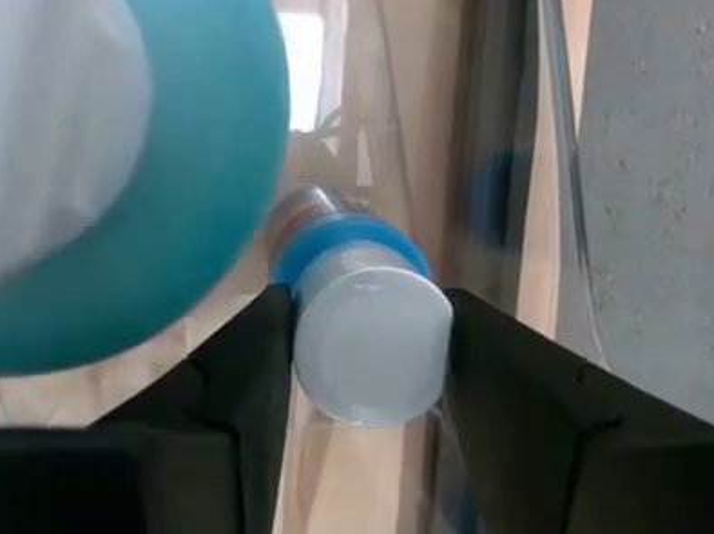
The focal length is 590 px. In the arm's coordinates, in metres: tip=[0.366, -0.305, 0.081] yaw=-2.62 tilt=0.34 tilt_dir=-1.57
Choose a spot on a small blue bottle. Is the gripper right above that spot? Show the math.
Small blue bottle: pixel (356, 317)
Where the gripper would land: (367, 312)
Gap right in the picture ~ -0.007 m
Gap up in the picture ~ 0.004 m
Picture right, in the arm's axes = (cos(yaw), sin(yaw)) = (cos(-2.62), sin(-2.62)) = (-0.867, -0.498)
Picture up, in the arm's axes = (-sin(yaw), cos(yaw)) = (0.498, -0.867)
Move = gap right * picture right + gap up * picture up = -0.007 * (-0.867, -0.498) + 0.004 * (0.498, -0.867) = (0.008, 0.000) m
Goal = tip + move = (0.366, -0.305) + (0.008, 0.000) = (0.374, -0.305) m
Distance to move = sqrt(0.008**2 + 0.000**2) = 0.008 m
Lined up (within 0.02 m)? 0.008 < 0.02, so yes
